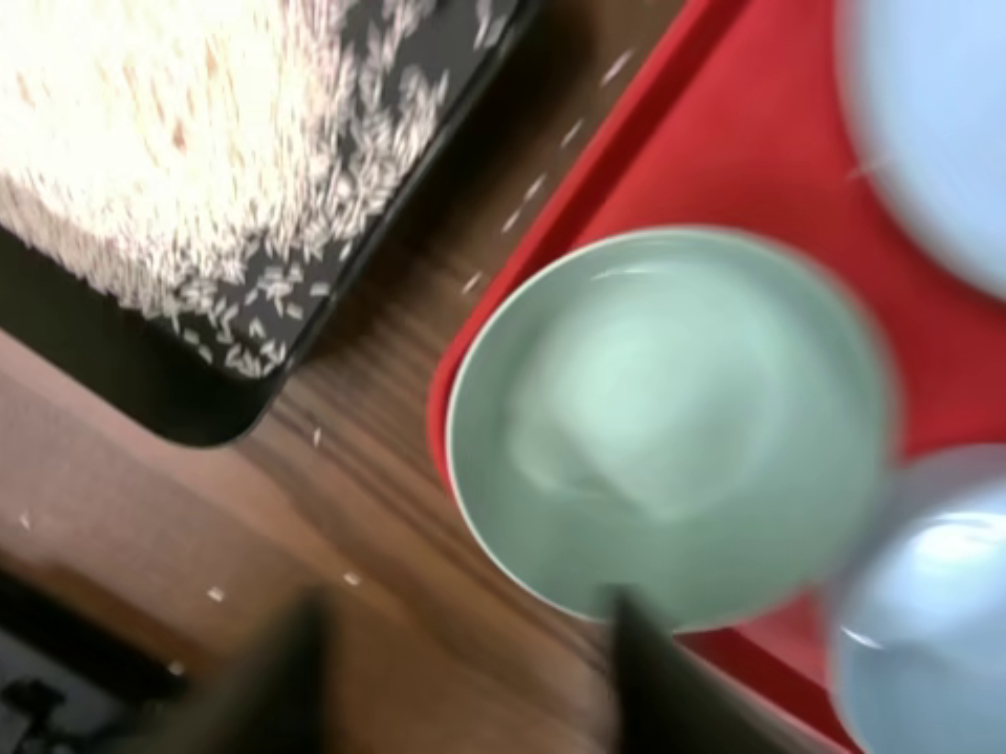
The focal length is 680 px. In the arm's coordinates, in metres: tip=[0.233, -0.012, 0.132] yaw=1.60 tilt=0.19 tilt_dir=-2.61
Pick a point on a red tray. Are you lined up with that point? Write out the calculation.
Red tray: at (719, 149)
Spot straight below the gripper: (507, 371)
Gap right in the image ≈ 0.062 m
Gap up in the image ≈ 0.068 m
Image right, in the arm's axes = (cos(yaw), sin(yaw)) = (cos(1.60), sin(1.60)) = (-0.029, 1.000)
Image up, in the arm's axes = (-sin(yaw), cos(yaw)) = (-1.000, -0.029)
Move = gap right · image right + gap up · image up = 0.062 · (-0.029, 1.000) + 0.068 · (-1.000, -0.029) = (-0.070, 0.060) m
Target = tip + move = (0.233, -0.012) + (-0.070, 0.060) = (0.163, 0.048) m
Distance to move = √((-0.070)² + 0.060²) = 0.092 m
Lined up (within 0.02 m)? 0.092 ≥ 0.02, so no
